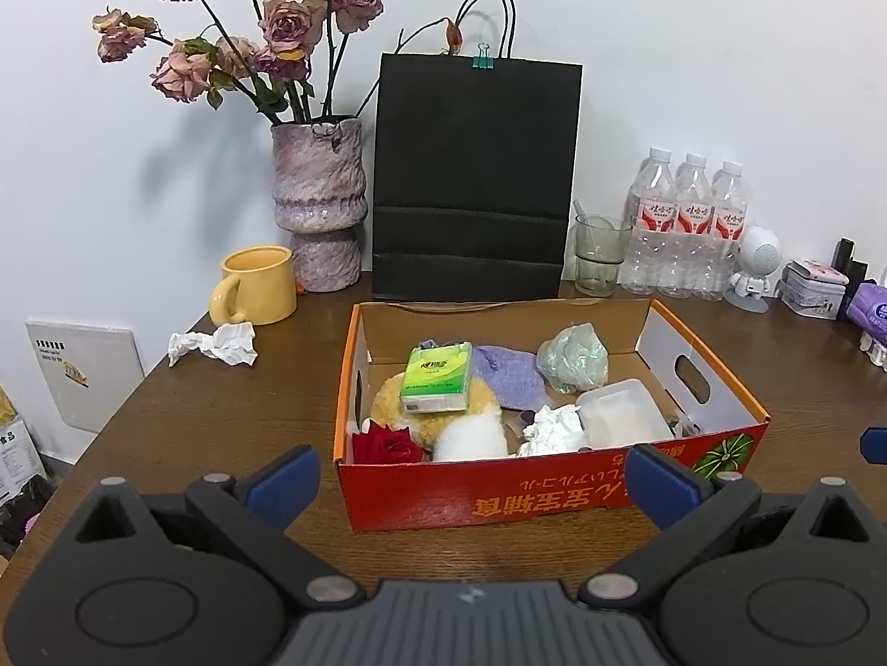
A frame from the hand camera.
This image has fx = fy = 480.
[request] If x runs from the photo's left edge rightward, is the yellow mug's x minus the green tissue pack's x positive?
a: no
b: yes
[reply] a
[request] Suppose the photo fades out column by column, beginning on the left. Is the orange-red cardboard box @ (645, 339) gone before the middle of the picture?
a: yes
b: no
[reply] b
[request] With the camera held level facing north, which way from centre lies the yellow mug, west or east?
a: west
b: east
[reply] a
[request] Should a centred tool travel towards or away from the left side of the frame to grab the orange-red cardboard box @ (645, 339)?
a: away from
b: towards
[reply] a
